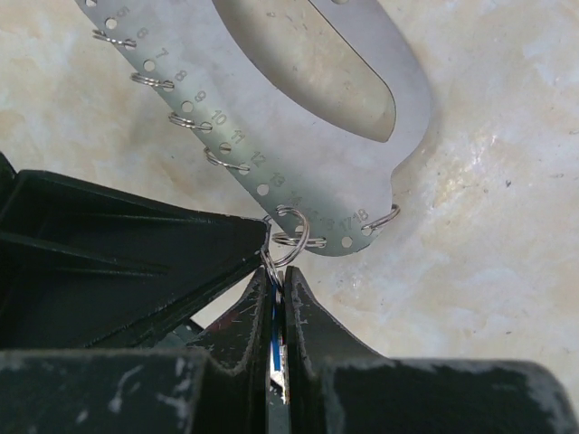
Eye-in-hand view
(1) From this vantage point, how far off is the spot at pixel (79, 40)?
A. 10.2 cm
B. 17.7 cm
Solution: B.
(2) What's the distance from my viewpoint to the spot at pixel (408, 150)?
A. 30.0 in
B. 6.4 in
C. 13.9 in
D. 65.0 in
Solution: B.
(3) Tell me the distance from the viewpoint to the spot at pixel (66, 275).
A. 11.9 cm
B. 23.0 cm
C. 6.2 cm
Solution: A.
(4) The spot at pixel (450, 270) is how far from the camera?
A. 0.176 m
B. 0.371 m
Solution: A.
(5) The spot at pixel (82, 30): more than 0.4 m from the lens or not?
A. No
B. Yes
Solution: A.
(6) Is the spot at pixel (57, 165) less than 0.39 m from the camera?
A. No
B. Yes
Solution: B.
